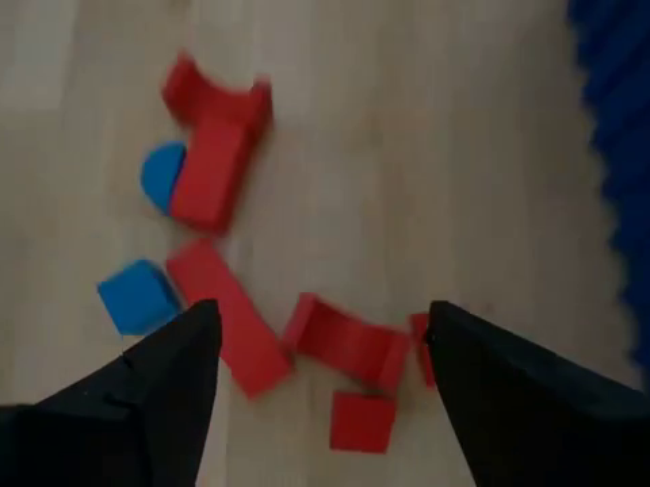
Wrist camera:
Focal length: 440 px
Suppose the red block at column 252, row 352 gets packed so it sits right over the blue block at column 137, row 295. In the photo, does the red block at column 252, row 352 move right or left?
left
Making a two-panel strip of the red block at column 252, row 352 and the blue block at column 137, row 295 arranged as they are in the photo, which panel goes on the right, the blue block at column 137, row 295 or the red block at column 252, row 352?
the red block
